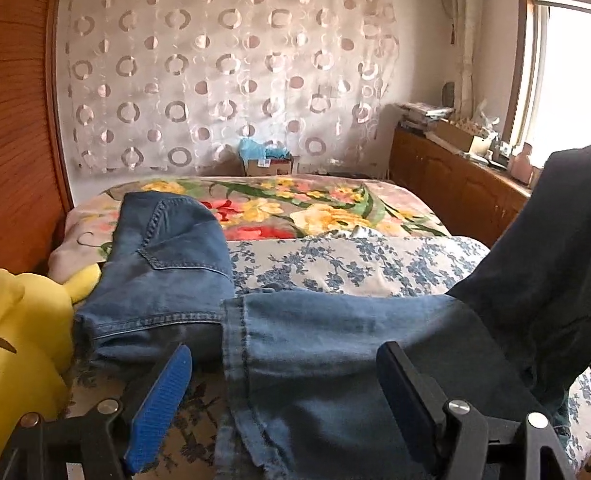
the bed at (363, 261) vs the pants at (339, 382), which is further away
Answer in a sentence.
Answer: For the bed at (363, 261) versus the pants at (339, 382), the deeper object is the bed.
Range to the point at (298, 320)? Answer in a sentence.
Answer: In this image, the depth of the point at (298, 320) is roughly 235 mm.
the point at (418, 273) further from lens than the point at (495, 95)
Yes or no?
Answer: no
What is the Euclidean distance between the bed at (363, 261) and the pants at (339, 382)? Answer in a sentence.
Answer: The segment joining the bed at (363, 261) and the pants at (339, 382) has a length of 236 mm.
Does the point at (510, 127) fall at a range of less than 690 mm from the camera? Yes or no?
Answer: no
